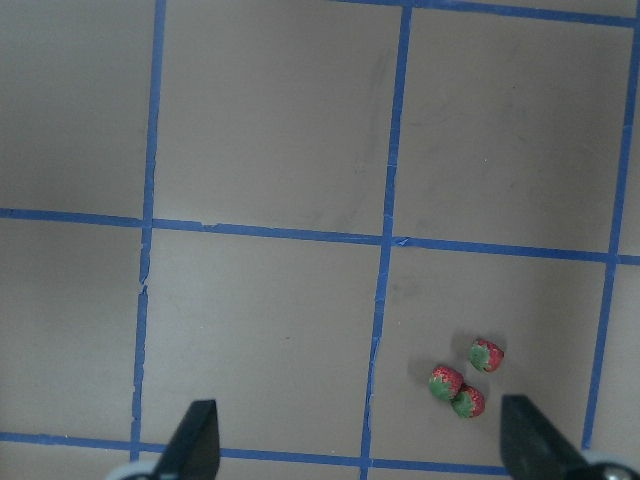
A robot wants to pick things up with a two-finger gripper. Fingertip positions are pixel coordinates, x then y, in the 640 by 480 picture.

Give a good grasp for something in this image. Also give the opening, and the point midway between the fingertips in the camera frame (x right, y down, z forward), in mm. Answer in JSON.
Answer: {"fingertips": [[440, 406], [467, 370]], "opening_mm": 47, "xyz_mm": [138, 153, 482]}

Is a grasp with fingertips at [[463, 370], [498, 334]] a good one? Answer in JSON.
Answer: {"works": true}

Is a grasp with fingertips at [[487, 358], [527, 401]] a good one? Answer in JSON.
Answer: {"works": false, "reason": "finger_hits_object"}

